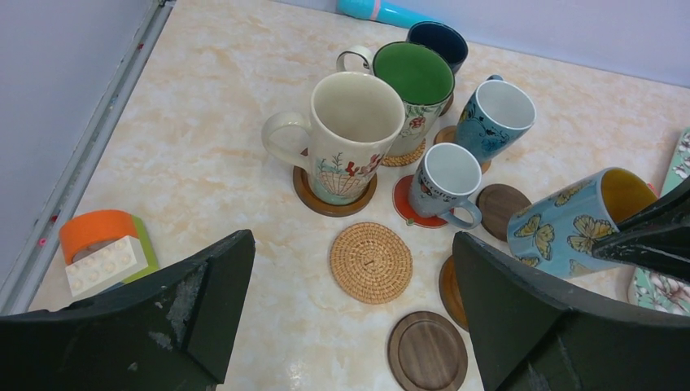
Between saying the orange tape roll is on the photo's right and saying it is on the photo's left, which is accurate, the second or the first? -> The second
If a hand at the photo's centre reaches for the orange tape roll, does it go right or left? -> Left
